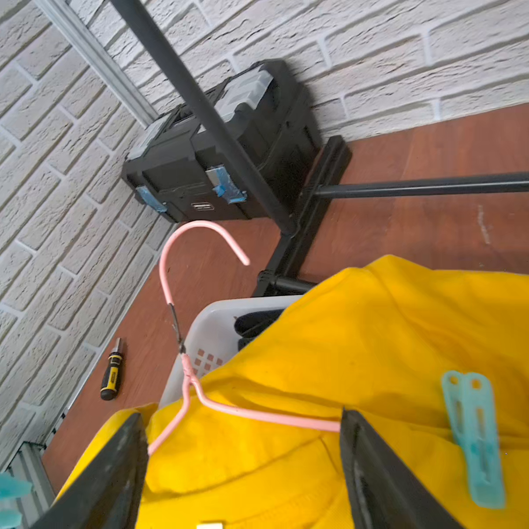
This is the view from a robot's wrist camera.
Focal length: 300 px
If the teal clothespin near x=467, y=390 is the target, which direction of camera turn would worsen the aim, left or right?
Left

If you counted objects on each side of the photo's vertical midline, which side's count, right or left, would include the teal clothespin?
Right

